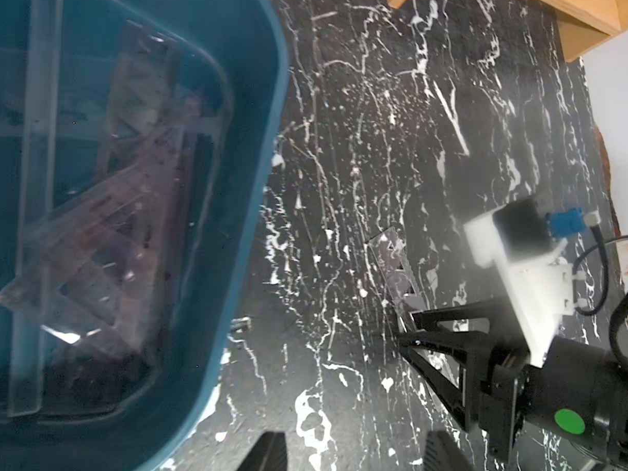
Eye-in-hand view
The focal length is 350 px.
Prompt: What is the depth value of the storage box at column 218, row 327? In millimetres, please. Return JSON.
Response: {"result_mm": 164}

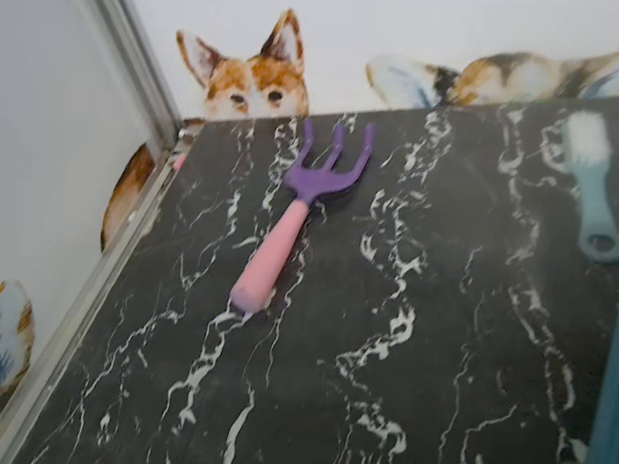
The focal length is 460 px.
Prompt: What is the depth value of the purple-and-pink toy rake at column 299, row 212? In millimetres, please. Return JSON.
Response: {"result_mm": 393}

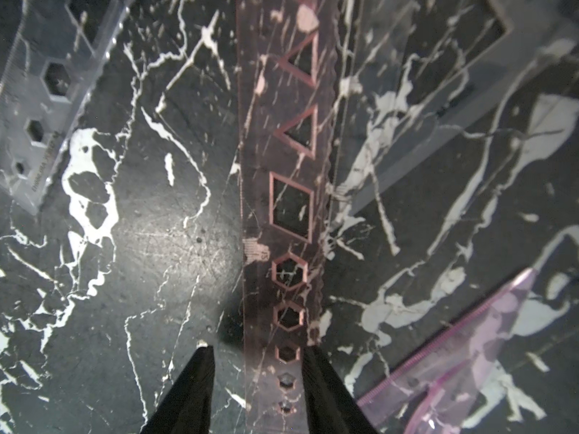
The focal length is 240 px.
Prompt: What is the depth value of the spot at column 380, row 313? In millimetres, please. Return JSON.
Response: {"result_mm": 103}

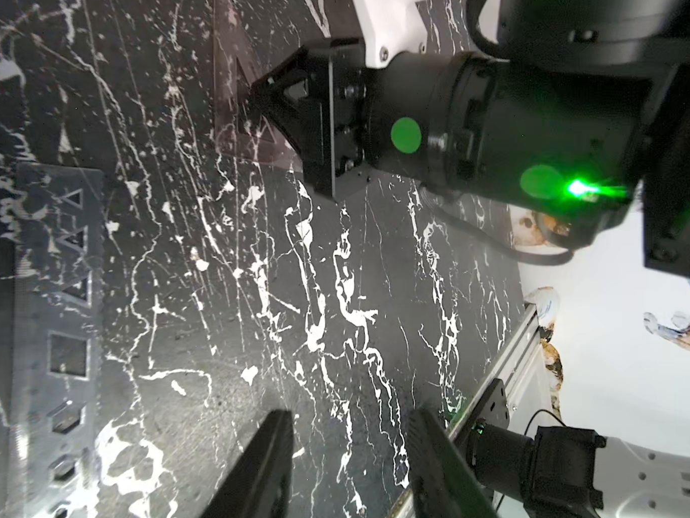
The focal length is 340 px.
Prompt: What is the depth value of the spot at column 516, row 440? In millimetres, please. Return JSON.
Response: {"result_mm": 392}

